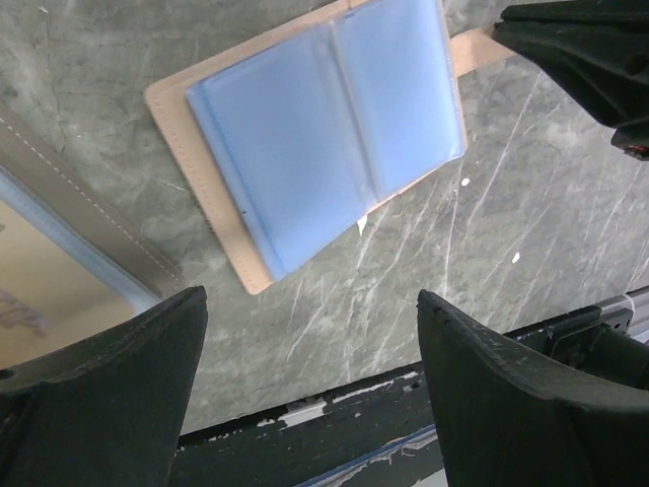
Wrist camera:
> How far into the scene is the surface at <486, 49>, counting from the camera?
26.2 centimetres
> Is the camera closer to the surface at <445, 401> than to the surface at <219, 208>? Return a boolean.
True
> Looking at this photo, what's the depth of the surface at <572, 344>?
45.9 centimetres
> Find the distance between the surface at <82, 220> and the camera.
15.7 centimetres
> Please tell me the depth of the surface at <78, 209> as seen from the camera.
15.6 centimetres
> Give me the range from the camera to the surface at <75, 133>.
15.6 centimetres
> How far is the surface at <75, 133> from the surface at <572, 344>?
48.7 centimetres
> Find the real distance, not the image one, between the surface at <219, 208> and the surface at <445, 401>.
12.8 centimetres
